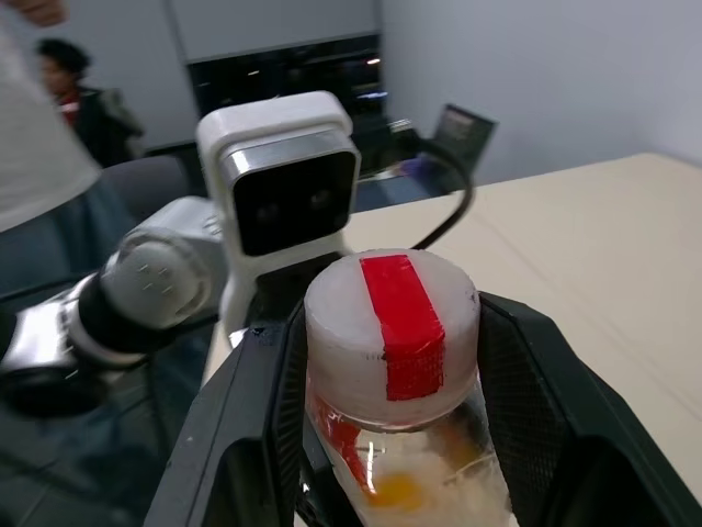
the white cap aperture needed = 3.4 cm
